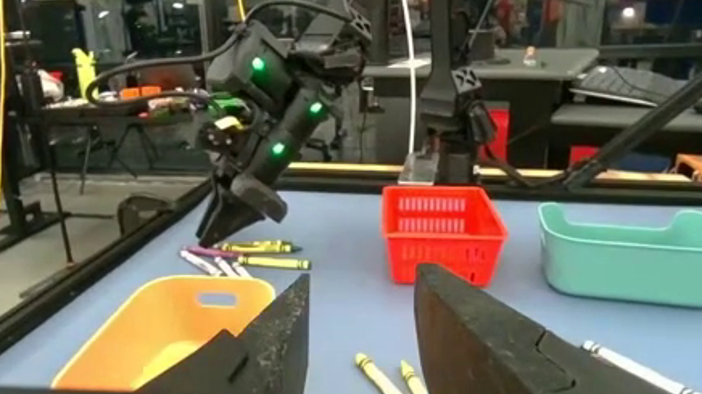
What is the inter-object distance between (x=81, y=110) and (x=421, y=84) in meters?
1.642

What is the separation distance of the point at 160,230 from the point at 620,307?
0.500m

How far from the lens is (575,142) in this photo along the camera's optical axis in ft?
3.363

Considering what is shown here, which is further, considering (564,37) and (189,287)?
(564,37)

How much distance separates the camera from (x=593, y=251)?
46.4cm

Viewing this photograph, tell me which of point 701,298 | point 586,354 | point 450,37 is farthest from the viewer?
point 450,37

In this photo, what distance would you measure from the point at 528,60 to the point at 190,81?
1.724 metres

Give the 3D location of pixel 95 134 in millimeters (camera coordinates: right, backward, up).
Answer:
(-1806, -3524, 445)

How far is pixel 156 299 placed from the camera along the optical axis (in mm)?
383

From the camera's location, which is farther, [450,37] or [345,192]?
[345,192]

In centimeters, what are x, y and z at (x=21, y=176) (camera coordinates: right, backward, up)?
(-181.6, -270.3, 11.6)

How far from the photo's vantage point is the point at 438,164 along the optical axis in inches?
29.82

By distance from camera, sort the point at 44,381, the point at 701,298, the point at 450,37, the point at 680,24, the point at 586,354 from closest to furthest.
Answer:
the point at 586,354
the point at 44,381
the point at 701,298
the point at 450,37
the point at 680,24

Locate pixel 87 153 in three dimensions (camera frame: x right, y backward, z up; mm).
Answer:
(-1837, -3469, 304)

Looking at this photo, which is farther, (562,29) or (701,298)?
(562,29)

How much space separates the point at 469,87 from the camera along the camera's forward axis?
69.6 centimetres

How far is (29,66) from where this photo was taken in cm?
207.8

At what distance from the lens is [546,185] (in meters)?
0.733

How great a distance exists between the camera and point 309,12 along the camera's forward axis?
57.4cm

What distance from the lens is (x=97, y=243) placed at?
266.0 cm

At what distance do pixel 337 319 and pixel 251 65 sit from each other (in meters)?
0.260

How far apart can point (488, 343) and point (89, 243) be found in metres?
2.961

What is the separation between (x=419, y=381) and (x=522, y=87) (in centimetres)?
80.8
